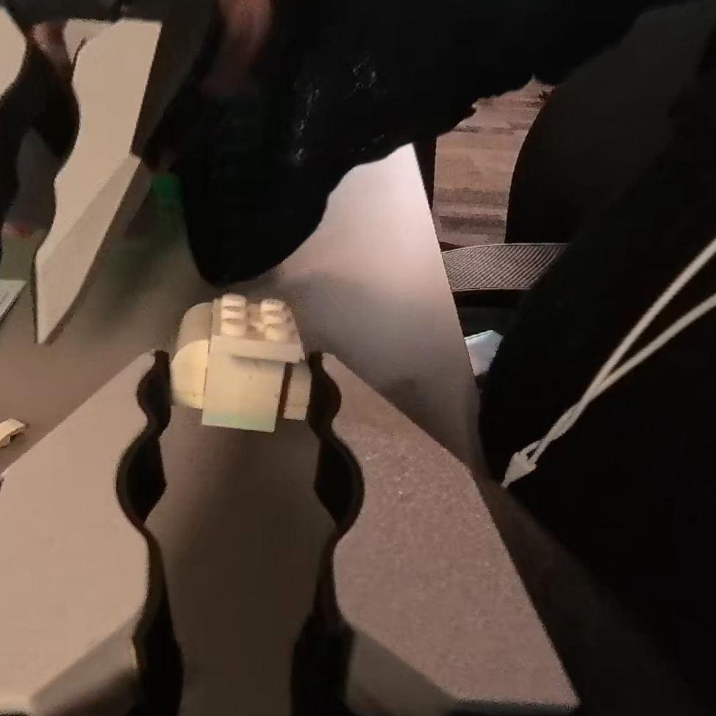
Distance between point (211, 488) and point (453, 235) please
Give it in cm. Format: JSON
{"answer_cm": 223.2}

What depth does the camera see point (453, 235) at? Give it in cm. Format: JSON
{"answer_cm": 236.3}

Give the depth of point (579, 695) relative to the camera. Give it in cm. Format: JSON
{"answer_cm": 6.6}

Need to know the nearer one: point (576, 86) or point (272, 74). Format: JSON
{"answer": "point (272, 74)"}

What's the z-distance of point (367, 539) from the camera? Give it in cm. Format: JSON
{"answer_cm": 8.3}

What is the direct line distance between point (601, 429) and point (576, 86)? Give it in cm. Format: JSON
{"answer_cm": 89.5}

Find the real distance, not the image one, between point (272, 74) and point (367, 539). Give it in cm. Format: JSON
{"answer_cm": 22.9}

